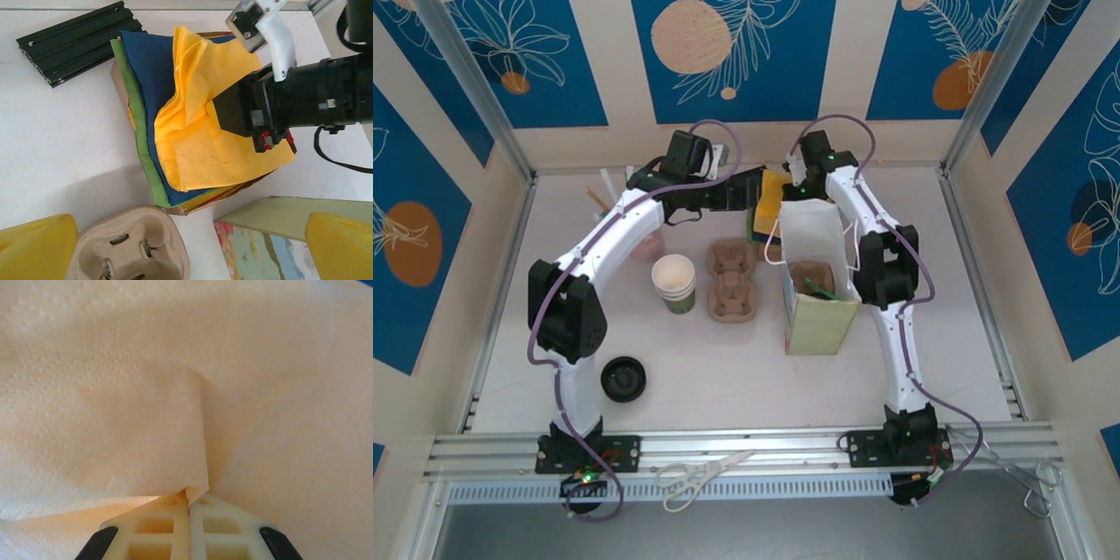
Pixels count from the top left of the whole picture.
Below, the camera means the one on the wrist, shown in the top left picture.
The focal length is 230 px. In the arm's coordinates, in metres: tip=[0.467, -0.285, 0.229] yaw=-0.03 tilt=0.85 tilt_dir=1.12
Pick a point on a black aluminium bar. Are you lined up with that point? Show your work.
Black aluminium bar: pixel (76, 41)
Where the gripper would land if lowered straight down: (127, 218)
Gap right in the picture ≈ -0.072 m
Gap up in the picture ≈ 0.210 m
Picture right, in the arm's axes = (cos(yaw), sin(yaw)) = (cos(-0.03), sin(-0.03)) = (1.000, -0.030)
Picture up, in the arm's axes = (-sin(yaw), cos(yaw)) = (0.030, 1.000)
Move = gap right · picture right + gap up · picture up = -0.072 · (1.000, -0.030) + 0.210 · (0.030, 1.000) = (-0.066, 0.212) m
Goal = tip + move = (0.467, -0.285) + (-0.066, 0.212) = (0.401, -0.073) m
Length of the move = √((-0.066)² + 0.212²) = 0.222 m
Lined up (within 0.02 m)? 0.222 ≥ 0.02, so no
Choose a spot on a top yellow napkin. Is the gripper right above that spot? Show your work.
Top yellow napkin: pixel (215, 152)
Where the gripper would land if lowered straight down: (127, 218)
Gap right in the picture ≈ 0.090 m
Gap up in the picture ≈ 0.071 m
Picture right, in the arm's axes = (cos(yaw), sin(yaw)) = (cos(-0.03), sin(-0.03)) = (1.000, -0.030)
Picture up, in the arm's axes = (-sin(yaw), cos(yaw)) = (0.030, 1.000)
Move = gap right · picture right + gap up · picture up = 0.090 · (1.000, -0.030) + 0.071 · (0.030, 1.000) = (0.092, 0.068) m
Goal = tip + move = (0.467, -0.285) + (0.092, 0.068) = (0.559, -0.217) m
Length of the move = √(0.092² + 0.068²) = 0.114 m
Lined up (within 0.02 m)? 0.114 ≥ 0.02, so no
